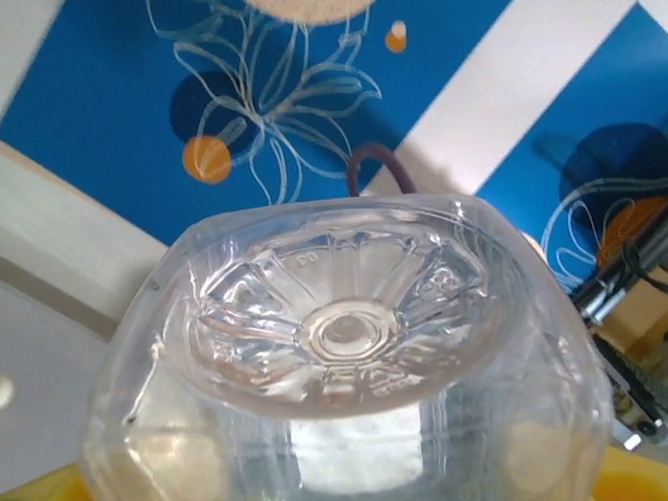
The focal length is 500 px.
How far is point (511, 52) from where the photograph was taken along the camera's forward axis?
62.0 centimetres

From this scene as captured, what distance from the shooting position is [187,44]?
23.96 inches

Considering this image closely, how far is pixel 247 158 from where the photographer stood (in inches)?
25.83

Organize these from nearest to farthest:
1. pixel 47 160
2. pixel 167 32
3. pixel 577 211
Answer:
pixel 167 32
pixel 47 160
pixel 577 211

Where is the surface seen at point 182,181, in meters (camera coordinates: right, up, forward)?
(-0.198, 0.090, 0.663)

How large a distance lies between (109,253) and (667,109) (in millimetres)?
783

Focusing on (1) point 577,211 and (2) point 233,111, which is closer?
(2) point 233,111

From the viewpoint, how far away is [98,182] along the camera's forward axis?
2.167 feet

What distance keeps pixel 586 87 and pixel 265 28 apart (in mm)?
417

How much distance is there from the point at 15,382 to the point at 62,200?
0.249 meters

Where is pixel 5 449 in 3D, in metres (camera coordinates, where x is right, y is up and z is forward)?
(-0.301, -0.183, 0.462)

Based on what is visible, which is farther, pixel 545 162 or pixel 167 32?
pixel 545 162

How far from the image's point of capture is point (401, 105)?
0.639 m

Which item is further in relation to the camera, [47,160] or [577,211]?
[577,211]

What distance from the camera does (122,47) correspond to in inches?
23.92

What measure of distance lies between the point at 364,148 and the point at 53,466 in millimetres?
490

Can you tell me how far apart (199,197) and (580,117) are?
51.8 cm

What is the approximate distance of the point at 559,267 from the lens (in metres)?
0.725

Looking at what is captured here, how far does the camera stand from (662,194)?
2.268ft

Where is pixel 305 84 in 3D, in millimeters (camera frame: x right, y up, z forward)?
(-35, 207, 627)

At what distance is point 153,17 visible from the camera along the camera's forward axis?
0.597 m

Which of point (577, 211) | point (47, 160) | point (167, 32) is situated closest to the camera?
point (167, 32)

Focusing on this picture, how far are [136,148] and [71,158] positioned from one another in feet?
0.274
